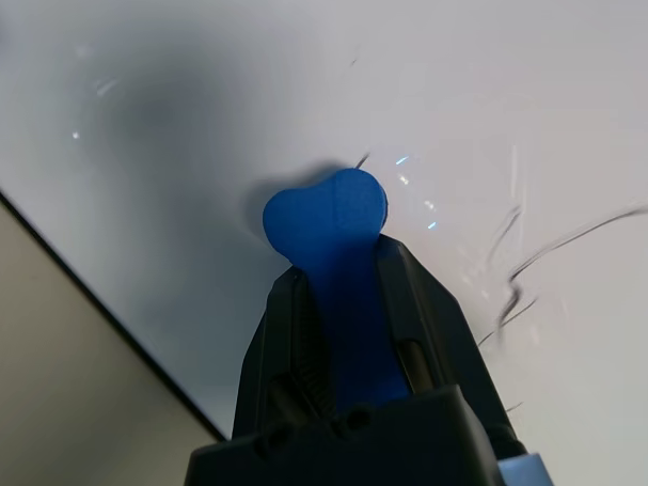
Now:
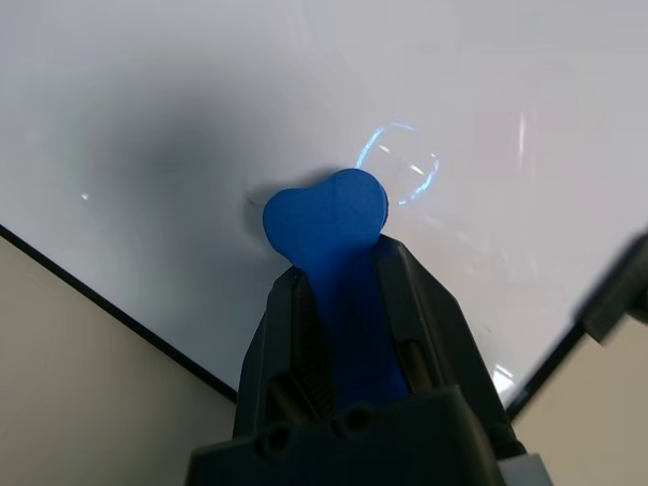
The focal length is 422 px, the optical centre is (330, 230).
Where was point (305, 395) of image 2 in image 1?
on the gripper
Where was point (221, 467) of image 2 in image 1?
on the gripper
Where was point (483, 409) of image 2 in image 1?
on the gripper
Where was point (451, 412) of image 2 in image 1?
on the gripper
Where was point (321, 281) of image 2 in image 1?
moved
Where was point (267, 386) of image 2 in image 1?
on the gripper
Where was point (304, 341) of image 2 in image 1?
on the gripper
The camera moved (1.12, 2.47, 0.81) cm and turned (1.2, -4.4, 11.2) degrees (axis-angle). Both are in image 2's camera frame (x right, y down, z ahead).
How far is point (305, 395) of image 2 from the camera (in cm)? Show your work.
Same point in image 1: it moves with the camera, so can't triangulate
Depth ≈ 9.3 cm
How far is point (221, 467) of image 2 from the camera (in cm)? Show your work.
Same point in image 1: it moves with the camera, so can't triangulate
Depth ≈ 6.6 cm
